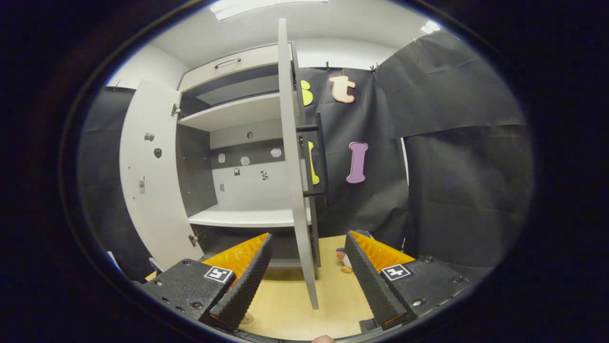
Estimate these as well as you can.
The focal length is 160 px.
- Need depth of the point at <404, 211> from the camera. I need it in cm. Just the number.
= 92.9
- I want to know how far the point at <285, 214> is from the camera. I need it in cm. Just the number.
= 58.2
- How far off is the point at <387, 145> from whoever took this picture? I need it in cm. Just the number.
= 92.1
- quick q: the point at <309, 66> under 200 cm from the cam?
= Yes.
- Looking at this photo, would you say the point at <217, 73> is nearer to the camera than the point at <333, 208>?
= Yes.
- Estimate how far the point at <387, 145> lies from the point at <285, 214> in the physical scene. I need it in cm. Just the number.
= 83.5
